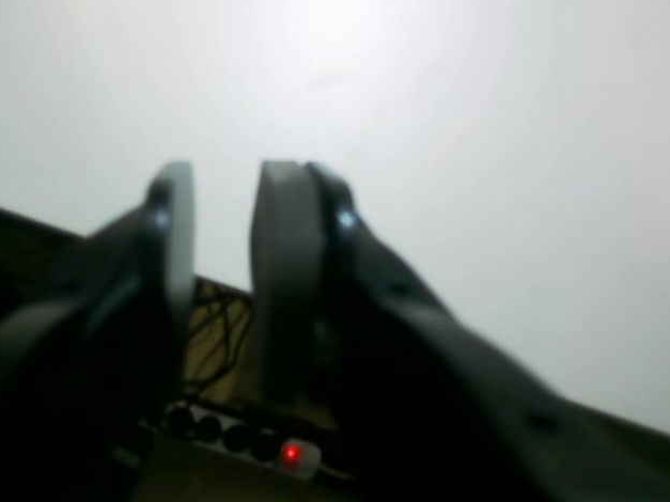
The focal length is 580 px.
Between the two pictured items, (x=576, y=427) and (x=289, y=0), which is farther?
(x=289, y=0)

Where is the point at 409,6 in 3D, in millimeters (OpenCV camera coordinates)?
(28, -95, 231)

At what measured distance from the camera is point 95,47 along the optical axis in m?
0.214

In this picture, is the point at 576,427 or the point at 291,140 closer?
the point at 576,427

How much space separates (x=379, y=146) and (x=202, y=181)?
0.218 ft

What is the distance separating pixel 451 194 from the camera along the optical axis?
21.9 cm

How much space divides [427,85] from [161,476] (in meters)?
0.847

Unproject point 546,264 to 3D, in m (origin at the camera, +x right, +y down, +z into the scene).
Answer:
(0.072, 0.004, 0.217)

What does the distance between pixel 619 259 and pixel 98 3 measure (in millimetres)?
216

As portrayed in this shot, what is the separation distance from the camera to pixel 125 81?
21.3cm

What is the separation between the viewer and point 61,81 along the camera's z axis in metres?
0.210

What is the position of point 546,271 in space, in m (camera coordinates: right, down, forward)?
(0.071, 0.007, 0.217)

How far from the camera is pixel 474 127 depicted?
8.83 inches

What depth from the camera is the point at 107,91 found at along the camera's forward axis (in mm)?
212

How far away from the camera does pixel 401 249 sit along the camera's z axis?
0.213 metres

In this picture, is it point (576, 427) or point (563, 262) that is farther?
point (563, 262)

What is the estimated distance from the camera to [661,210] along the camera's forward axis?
226 millimetres

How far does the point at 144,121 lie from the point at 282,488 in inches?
32.06

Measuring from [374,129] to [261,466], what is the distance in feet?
2.348

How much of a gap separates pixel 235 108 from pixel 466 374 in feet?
0.555

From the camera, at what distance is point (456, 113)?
0.737 feet
